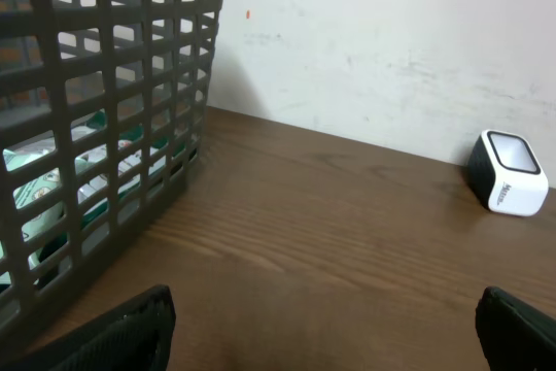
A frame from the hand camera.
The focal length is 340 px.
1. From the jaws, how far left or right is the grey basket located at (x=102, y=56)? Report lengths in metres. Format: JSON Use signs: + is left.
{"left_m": 0.129}
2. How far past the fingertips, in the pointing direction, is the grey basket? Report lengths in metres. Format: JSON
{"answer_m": 0.132}
